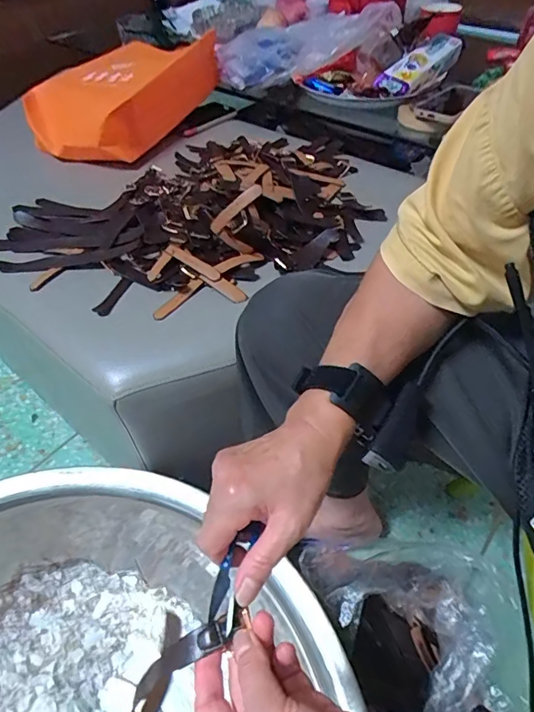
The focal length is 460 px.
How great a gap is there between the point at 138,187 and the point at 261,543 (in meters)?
0.63

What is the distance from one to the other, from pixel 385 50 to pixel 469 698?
99.5cm

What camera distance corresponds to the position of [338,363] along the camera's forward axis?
13.91 inches

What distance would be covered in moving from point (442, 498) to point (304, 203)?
523 millimetres

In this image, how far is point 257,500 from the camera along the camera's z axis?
0.29 metres

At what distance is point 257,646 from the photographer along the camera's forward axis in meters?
0.27

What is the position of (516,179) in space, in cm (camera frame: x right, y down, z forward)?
(15.4, -10.9, 28.3)

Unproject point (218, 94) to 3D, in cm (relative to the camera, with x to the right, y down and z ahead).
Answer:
(-10.1, -54.0, 95.0)

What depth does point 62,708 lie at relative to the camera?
1.873 feet

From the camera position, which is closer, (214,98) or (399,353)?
(399,353)

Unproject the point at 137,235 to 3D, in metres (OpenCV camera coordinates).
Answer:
(-0.176, -0.164, 0.625)

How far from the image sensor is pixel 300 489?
0.30m

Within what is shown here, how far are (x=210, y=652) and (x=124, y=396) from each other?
0.29m

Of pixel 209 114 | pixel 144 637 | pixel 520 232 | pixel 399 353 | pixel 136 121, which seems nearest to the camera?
pixel 520 232

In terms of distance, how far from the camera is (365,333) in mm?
357

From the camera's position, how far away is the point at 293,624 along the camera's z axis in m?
0.48

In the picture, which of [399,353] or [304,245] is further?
[304,245]

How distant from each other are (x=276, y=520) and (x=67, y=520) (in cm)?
46.7

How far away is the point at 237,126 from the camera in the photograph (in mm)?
953

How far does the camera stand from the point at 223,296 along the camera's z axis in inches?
22.55

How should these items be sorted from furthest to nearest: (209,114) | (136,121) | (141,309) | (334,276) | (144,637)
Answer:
(209,114) → (136,121) → (144,637) → (141,309) → (334,276)

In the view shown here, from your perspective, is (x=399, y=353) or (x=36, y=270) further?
(x=36, y=270)

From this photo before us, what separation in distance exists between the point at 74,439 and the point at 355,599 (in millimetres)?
592
